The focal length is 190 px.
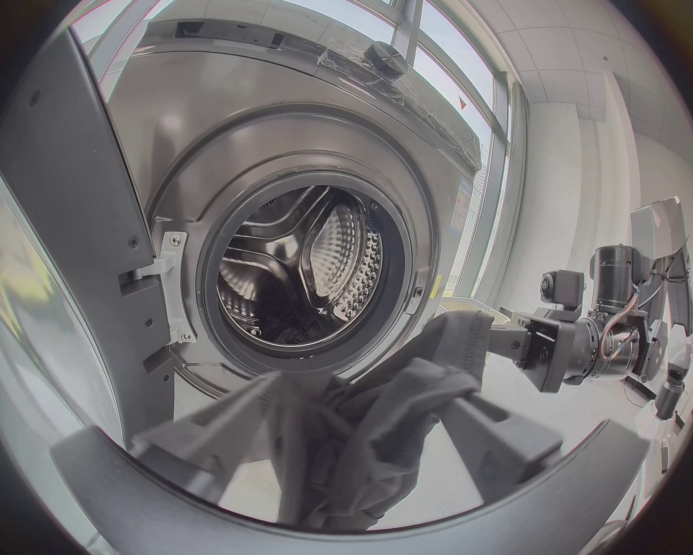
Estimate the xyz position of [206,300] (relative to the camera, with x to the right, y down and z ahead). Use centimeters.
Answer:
(-15.2, 2.6, 17.5)

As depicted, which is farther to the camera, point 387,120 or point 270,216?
point 270,216

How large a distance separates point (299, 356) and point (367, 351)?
131 millimetres

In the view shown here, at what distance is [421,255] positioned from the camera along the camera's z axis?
1.071 feet

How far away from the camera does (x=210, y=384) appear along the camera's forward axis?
0.209m

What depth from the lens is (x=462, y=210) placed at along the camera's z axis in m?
0.339

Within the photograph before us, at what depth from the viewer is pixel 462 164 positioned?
0.956 feet

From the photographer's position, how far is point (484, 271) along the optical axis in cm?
170.0

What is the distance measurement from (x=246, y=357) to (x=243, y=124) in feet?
0.903

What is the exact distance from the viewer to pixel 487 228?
5.269 feet

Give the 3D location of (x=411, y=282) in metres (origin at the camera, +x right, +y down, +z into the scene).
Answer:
(0.121, 0.011, 0.340)

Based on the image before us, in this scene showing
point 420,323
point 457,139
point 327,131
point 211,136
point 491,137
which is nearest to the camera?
point 211,136

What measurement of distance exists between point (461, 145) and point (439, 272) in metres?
0.253

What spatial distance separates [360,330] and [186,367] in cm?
30.7

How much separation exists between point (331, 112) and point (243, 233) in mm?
355

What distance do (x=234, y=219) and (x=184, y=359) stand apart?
0.188m

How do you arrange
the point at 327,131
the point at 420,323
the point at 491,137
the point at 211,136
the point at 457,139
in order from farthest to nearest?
the point at 491,137
the point at 420,323
the point at 457,139
the point at 327,131
the point at 211,136

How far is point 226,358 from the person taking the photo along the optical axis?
20.8 centimetres

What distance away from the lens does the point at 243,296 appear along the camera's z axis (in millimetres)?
472

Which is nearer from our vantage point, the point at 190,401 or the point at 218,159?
the point at 218,159

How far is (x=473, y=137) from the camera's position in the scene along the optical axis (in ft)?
0.958

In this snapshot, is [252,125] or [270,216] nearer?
[252,125]

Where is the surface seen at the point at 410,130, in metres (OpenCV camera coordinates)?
(0.090, -0.206, 0.215)
